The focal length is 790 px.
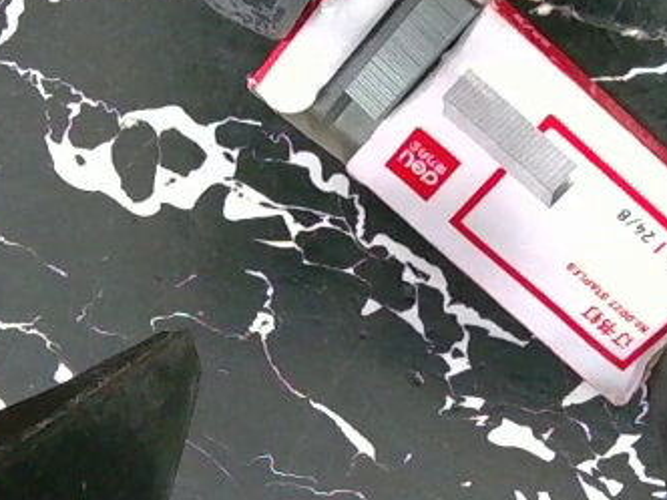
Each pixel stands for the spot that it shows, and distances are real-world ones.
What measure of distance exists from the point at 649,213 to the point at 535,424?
0.184 feet

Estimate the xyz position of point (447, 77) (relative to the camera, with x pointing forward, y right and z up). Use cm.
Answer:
(12.9, 1.9, 2.9)

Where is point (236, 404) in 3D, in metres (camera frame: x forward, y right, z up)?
(0.185, -0.022, -0.036)

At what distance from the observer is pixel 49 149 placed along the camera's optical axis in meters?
0.18

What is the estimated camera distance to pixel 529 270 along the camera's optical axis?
0.14m

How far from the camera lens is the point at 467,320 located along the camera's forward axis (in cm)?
15.7

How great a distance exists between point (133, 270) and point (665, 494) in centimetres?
12.5

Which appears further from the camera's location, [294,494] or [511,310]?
[294,494]

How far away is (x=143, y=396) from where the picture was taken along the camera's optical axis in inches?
5.08

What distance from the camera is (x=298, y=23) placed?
0.13 metres

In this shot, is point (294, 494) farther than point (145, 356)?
Yes

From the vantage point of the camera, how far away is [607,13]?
12.8 centimetres

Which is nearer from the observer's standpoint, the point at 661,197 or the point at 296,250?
the point at 661,197

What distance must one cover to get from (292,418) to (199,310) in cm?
3.2

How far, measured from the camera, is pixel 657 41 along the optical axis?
0.415 feet

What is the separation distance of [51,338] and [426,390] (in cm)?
9.3

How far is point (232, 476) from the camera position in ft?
0.64

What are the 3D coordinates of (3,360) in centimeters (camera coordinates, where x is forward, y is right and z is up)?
(20.5, -8.1, -2.7)

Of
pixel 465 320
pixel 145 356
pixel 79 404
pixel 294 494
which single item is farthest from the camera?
pixel 294 494

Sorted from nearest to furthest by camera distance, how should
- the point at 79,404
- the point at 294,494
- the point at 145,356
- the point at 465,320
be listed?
the point at 79,404 → the point at 145,356 → the point at 465,320 → the point at 294,494

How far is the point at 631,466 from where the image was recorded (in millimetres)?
157

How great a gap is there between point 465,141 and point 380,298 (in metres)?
0.04

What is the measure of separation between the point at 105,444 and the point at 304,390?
0.223 ft
